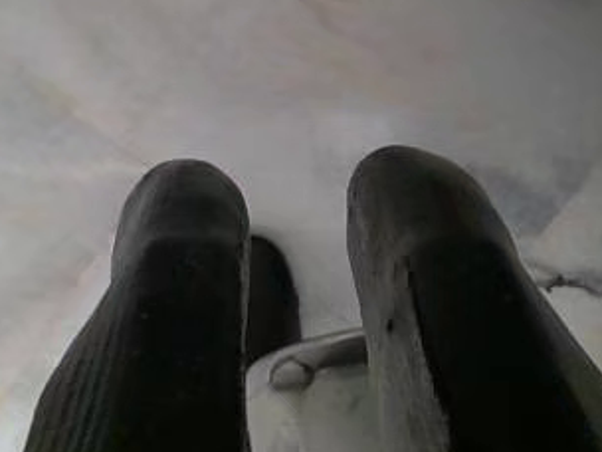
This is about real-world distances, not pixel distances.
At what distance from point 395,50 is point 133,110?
21.9 centimetres

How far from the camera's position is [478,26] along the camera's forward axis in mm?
659

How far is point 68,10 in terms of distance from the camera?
634 millimetres

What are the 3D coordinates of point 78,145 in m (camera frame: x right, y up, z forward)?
(-0.182, 0.065, 0.643)

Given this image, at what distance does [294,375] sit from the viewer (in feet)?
1.195

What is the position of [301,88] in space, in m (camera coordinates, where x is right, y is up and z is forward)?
(0.000, 0.113, 0.653)

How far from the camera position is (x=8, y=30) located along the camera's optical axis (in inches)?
24.86

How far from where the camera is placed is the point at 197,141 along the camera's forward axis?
25.59 inches

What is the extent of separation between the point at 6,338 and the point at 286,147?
0.906ft

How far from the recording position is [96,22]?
0.636 m

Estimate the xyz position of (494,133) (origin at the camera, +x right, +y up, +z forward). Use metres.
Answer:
(0.157, 0.076, 0.666)

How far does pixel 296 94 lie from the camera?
2.143 ft

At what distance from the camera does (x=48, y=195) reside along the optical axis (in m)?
0.644

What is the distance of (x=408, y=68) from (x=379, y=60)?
0.025 metres

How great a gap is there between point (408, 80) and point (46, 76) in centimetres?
29.7

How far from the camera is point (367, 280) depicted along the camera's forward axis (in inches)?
3.65

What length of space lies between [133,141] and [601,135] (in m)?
0.382

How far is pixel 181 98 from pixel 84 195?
0.368ft
